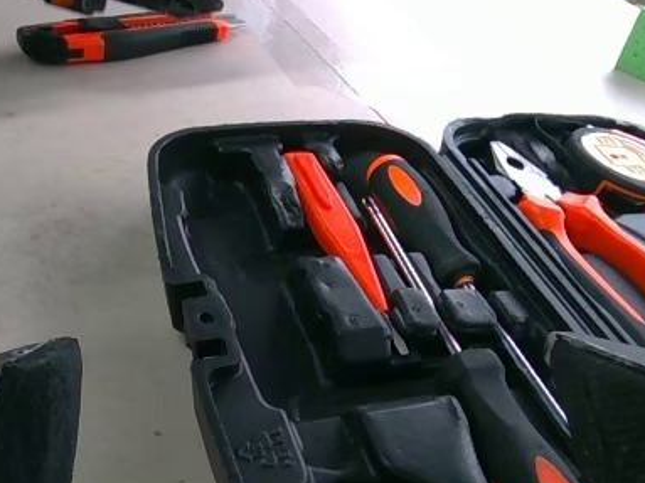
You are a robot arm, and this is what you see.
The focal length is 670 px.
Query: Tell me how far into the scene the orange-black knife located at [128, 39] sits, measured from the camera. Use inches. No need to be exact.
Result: 16 in.
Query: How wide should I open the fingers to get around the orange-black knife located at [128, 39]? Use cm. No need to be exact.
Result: 3 cm.
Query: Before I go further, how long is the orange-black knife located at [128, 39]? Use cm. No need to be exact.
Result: 14 cm.
